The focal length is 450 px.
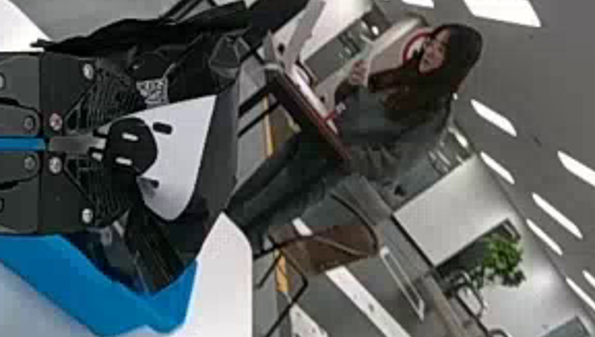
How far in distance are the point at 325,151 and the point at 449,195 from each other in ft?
20.864

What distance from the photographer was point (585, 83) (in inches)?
146.54

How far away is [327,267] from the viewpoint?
2134mm

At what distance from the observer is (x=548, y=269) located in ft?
23.786

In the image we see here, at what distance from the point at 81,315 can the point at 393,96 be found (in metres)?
1.332

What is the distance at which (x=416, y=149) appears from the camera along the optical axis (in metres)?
1.546

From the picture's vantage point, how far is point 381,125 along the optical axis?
155.3cm

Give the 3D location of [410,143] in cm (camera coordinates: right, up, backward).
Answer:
(38.1, 8.7, -153.8)

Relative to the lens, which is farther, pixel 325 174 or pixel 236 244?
pixel 325 174

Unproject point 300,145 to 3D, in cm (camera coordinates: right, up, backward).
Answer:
(0.9, 8.3, -160.7)

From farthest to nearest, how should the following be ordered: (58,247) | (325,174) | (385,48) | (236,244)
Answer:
(385,48)
(325,174)
(236,244)
(58,247)

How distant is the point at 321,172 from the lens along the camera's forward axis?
152.0 centimetres

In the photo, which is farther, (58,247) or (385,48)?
(385,48)

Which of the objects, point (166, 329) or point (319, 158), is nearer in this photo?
point (166, 329)

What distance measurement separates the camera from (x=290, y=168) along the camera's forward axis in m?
1.596

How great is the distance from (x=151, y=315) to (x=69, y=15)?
9.930 feet

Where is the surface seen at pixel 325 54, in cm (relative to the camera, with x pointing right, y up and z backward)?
(42.4, 177.0, -688.7)

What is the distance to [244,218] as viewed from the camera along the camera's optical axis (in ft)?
5.436

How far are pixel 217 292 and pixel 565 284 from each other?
26.235ft

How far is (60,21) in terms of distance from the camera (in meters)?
2.655

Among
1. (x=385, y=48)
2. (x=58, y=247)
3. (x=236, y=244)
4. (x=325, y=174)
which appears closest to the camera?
(x=58, y=247)

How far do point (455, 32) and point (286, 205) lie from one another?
2.727 feet

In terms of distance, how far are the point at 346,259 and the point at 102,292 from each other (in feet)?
5.910
